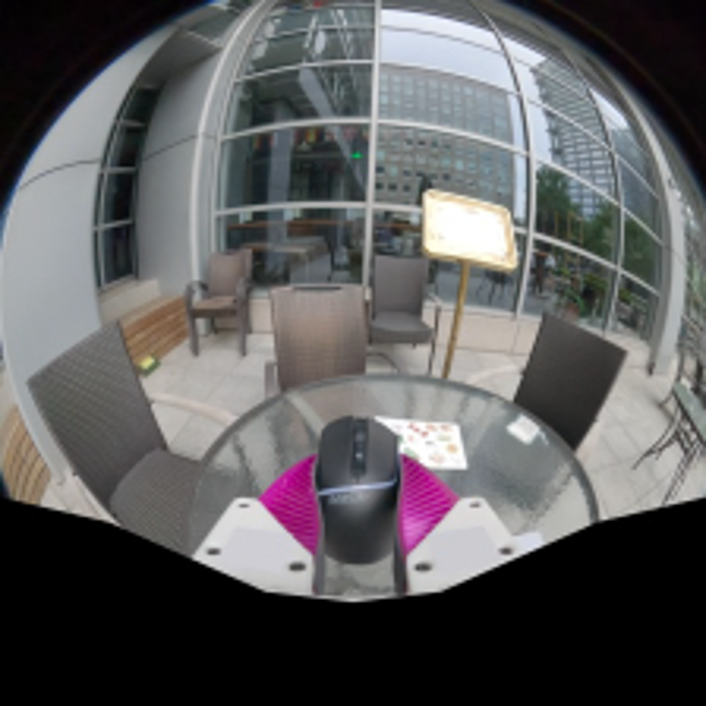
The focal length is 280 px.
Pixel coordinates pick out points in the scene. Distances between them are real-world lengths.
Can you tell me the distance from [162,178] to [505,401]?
3767 millimetres

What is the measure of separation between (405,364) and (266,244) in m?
2.029

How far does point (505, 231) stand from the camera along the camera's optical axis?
1020 millimetres

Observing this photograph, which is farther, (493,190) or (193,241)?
(193,241)

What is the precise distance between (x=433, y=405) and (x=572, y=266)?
3212 millimetres

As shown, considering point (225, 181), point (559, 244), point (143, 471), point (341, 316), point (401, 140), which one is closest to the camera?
point (143, 471)

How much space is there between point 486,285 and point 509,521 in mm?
2913

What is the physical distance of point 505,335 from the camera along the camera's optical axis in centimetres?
284.9

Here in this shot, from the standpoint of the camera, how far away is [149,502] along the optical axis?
64.5 centimetres

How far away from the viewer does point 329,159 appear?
7.787ft

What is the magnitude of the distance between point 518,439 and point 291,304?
1163mm

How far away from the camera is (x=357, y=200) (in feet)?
8.351

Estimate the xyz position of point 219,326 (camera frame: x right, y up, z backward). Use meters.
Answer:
(-1.637, 0.316, -3.070)

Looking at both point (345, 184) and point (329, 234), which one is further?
point (329, 234)

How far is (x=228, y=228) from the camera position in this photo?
2.826 meters

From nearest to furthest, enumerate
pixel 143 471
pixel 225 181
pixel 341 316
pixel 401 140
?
pixel 143 471, pixel 341 316, pixel 401 140, pixel 225 181

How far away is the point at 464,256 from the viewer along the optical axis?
1011 millimetres

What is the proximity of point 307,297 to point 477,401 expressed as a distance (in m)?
0.971

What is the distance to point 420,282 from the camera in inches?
98.91

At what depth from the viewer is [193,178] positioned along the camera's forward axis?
2104 mm

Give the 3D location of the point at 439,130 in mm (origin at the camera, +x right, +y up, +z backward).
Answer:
(881, 2266, -2012)

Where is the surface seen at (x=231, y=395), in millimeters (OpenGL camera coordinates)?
(-945, -336, -1975)

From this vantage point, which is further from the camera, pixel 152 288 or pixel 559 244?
pixel 152 288
